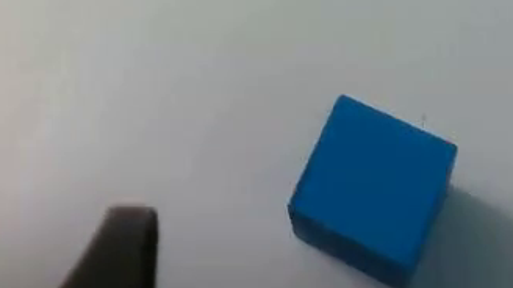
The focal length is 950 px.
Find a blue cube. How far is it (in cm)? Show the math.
Position in the image: (371, 190)
Endpoints: (341, 260), (402, 121)
Apparent span = sqrt((402 - 341)^2 + (260 - 121)^2) = 152 px
Physical span ≈ 6.3 cm
Distance from the camera = focal length * physical span / apparent span = 950 * 6.3 / 152 = 39.4 cm
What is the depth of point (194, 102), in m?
0.439
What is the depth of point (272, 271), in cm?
40.1
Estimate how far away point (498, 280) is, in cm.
38.6
